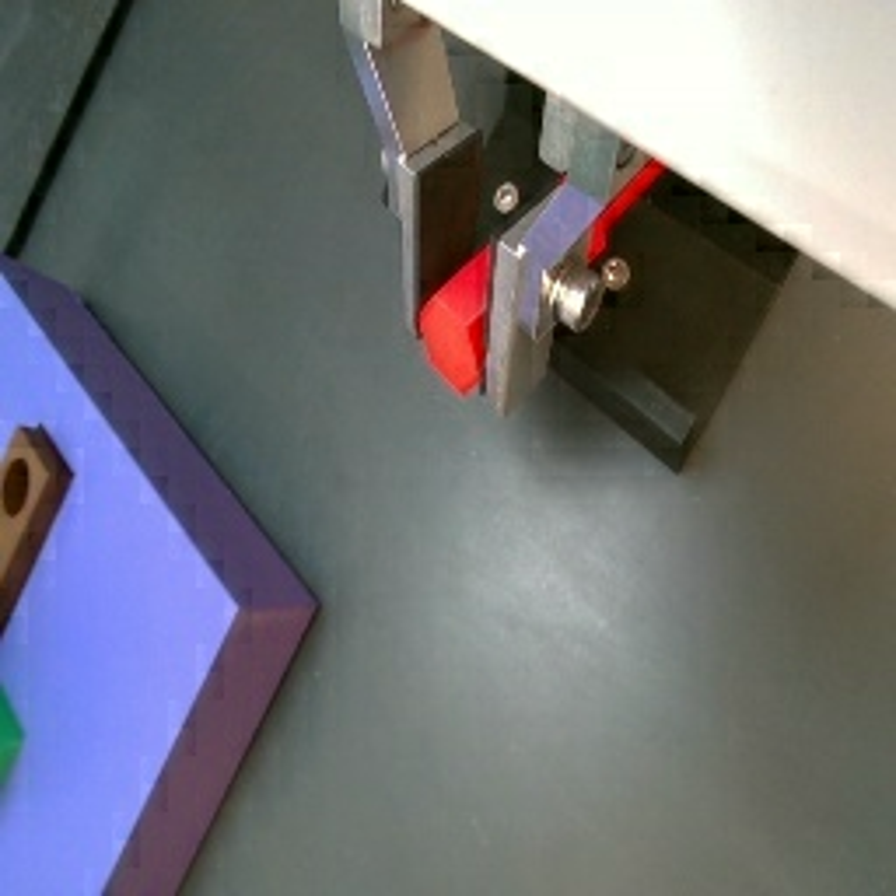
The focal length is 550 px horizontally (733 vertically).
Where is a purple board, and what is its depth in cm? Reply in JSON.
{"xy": [155, 631], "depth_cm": 20.5}
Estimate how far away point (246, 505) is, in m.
0.264
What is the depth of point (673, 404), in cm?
15.2
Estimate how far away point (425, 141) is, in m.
0.133
